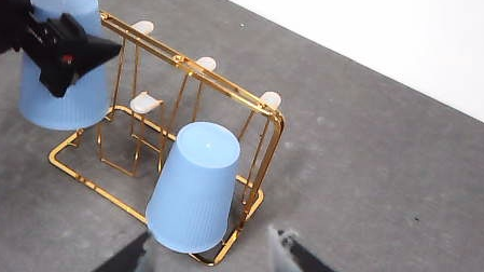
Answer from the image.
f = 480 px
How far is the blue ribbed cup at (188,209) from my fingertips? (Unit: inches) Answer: ~11.9 inches
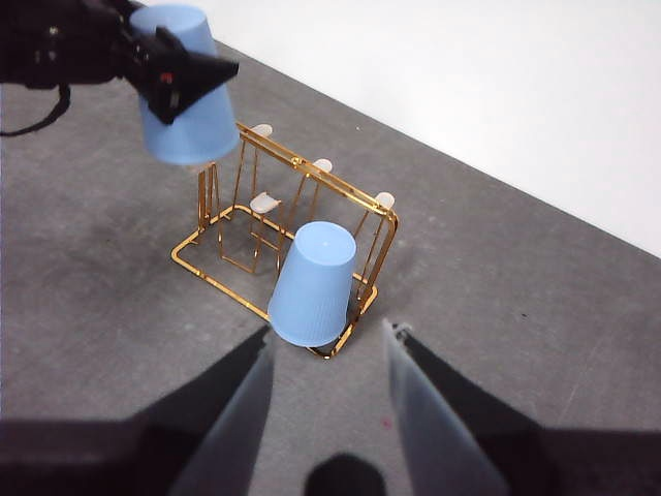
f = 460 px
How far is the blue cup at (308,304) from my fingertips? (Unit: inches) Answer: ~11.8 inches
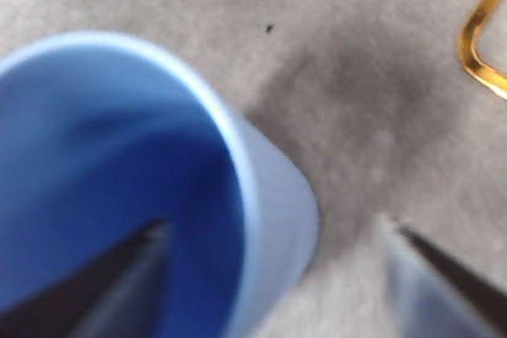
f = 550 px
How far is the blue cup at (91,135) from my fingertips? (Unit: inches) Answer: ~2.7 inches
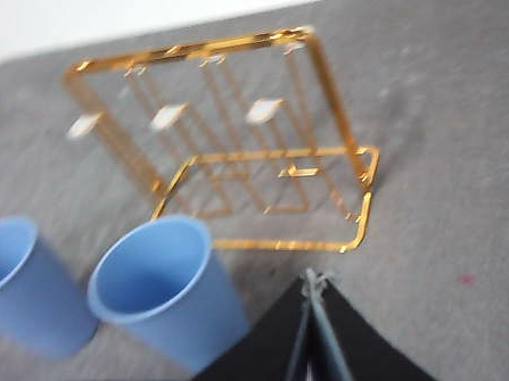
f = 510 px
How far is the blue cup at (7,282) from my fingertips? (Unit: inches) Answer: ~12.9 inches
